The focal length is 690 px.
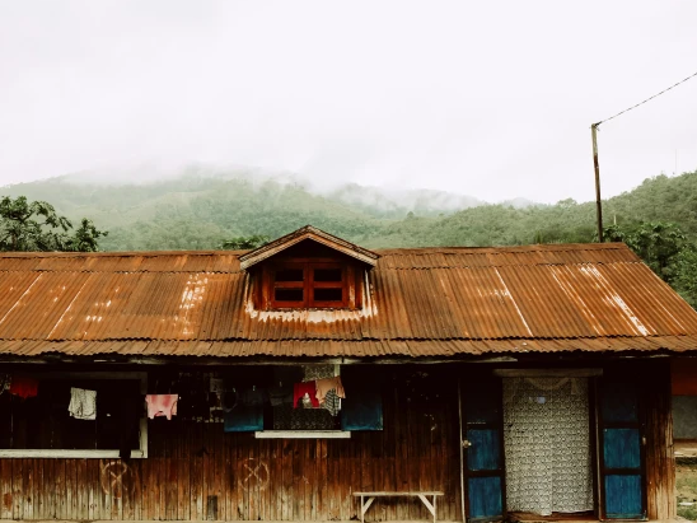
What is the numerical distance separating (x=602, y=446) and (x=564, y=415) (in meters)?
0.76

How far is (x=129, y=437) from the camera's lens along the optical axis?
11514 mm

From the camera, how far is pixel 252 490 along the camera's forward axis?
11496 millimetres

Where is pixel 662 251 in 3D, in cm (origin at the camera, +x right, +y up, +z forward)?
(1935, 58, 4481)

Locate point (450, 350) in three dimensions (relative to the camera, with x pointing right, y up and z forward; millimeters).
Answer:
(1581, -1391, 10914)

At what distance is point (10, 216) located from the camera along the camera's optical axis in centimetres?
2592

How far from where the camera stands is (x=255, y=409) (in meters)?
11.5

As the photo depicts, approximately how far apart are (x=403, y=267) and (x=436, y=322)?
2.17 metres

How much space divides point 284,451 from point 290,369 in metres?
1.39

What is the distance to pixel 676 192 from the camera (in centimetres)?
6446

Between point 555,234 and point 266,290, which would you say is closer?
point 266,290

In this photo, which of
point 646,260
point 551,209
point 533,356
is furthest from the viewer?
point 551,209

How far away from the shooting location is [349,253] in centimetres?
1236

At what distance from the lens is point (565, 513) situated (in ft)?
38.9

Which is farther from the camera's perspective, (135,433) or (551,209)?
(551,209)

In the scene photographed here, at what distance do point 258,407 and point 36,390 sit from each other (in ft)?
12.5

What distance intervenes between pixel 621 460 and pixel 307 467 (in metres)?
5.13

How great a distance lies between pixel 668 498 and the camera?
11.6 m

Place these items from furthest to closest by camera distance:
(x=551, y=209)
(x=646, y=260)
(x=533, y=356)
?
(x=551, y=209)
(x=646, y=260)
(x=533, y=356)

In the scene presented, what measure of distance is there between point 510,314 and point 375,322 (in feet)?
7.66

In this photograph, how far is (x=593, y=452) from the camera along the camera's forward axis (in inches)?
469

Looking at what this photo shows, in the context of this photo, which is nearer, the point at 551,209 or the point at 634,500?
the point at 634,500

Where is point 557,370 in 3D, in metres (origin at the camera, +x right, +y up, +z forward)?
(3.43, -1.81, 11.71)
